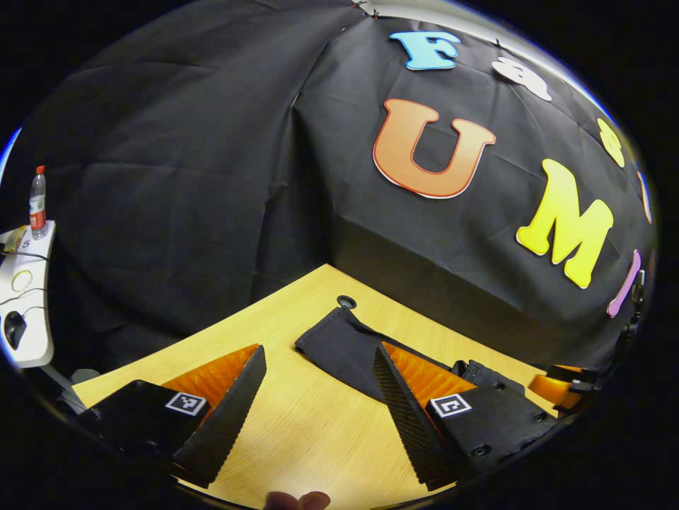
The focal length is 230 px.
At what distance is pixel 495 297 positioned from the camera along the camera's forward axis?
1.629 ft

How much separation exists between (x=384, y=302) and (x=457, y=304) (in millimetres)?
212

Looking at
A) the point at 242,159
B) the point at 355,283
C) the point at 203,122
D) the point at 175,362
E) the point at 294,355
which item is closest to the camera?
the point at 175,362

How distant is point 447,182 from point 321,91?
0.484m

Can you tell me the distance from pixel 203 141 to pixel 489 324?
37.98 inches

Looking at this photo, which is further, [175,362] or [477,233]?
[477,233]

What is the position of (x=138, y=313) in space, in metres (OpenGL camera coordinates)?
(-0.636, -0.207, -0.482)

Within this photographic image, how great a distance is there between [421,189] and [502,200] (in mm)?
221

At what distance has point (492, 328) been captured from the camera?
52.9 cm

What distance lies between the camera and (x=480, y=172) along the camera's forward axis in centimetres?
46.0

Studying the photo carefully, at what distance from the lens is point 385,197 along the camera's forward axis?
0.574 metres

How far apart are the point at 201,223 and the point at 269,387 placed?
50.4 cm

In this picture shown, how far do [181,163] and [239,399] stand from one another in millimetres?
587

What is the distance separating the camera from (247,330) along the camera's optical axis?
0.348 meters

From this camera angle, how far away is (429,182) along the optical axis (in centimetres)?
52.1

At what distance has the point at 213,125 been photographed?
42.2 centimetres

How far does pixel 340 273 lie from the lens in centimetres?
70.6

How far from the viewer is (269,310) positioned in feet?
1.390

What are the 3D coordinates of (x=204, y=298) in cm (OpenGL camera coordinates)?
(-44.2, -16.1, -63.7)

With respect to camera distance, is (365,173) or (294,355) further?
(365,173)

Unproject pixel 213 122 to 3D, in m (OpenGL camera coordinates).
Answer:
(-0.312, 0.387, -0.418)

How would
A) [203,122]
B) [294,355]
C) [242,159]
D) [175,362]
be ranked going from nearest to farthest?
[175,362] → [294,355] → [203,122] → [242,159]

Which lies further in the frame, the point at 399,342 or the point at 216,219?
the point at 216,219
